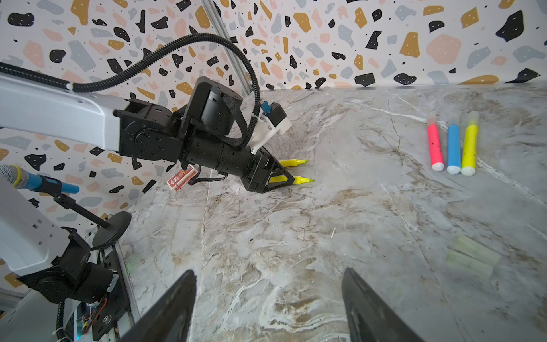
Distance, the point at (89,287) to the point at (205,231), in inches? A rough figure will do. Just the number.
=> 9
Distance, the point at (93,42) to the point at (353,212), in inches? A rough figure will do. Just the number.
=> 32
Distance, the point at (197,170) to the point at (144,173), in inches? A rough figure will do. Just the number.
=> 10
If I'm looking through this camera, how far away is the point at (197,170), in inches? A rough figure will do. Just the number.
=> 24
Which has the lower depth value, the point at (205,231) or the point at (93,42)?
=> point at (205,231)
Tell me: the point at (144,173) or the point at (353,212), which is nearer the camera?
=> point at (353,212)
How far from the camera would you say the point at (250,292) is, in inches? A rough figure will do. Just the number.
=> 12
Camera distance of the point at (89,287), in inches? A rough figure will do. Just the number.
=> 15
